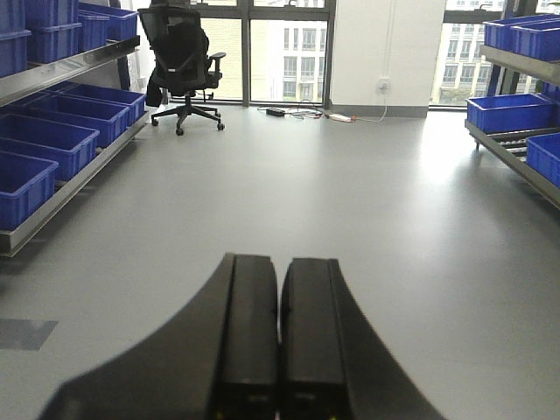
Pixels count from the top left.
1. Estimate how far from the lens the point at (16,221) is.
1.591 metres
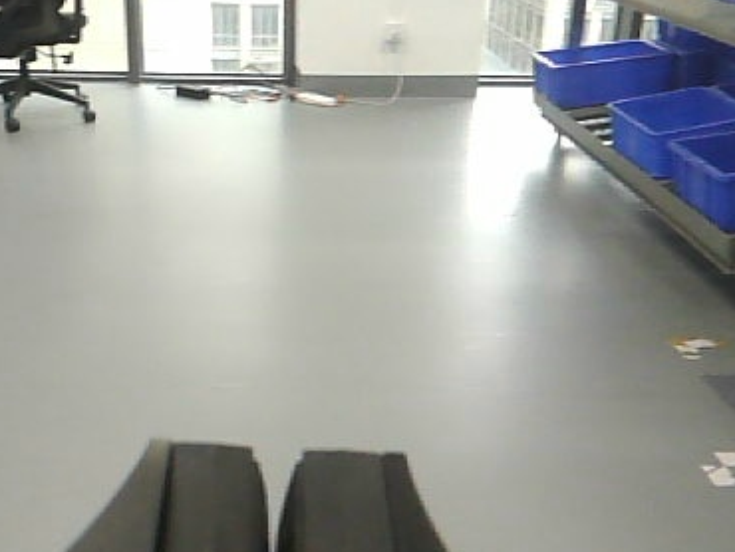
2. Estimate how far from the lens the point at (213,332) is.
2.343 metres
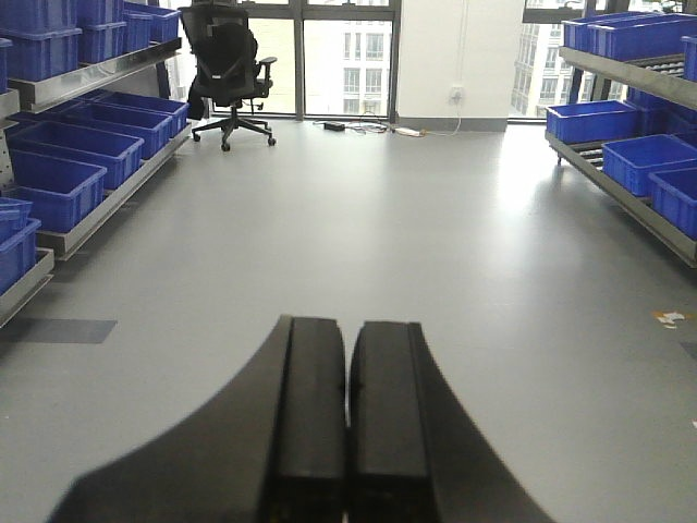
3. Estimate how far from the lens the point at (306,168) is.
3.445 metres
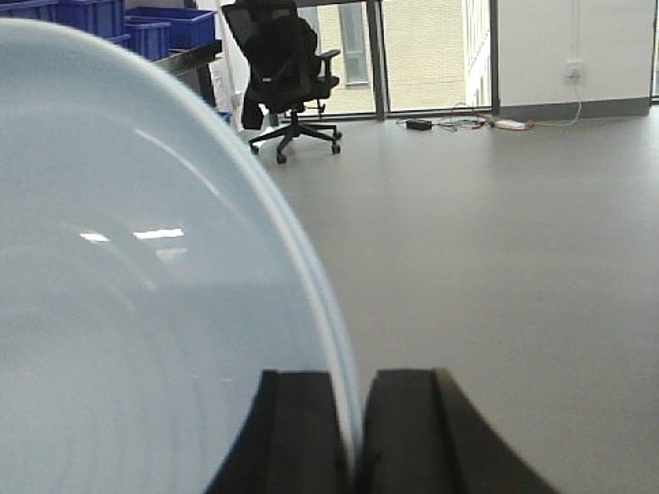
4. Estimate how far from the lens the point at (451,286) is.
2.321 metres
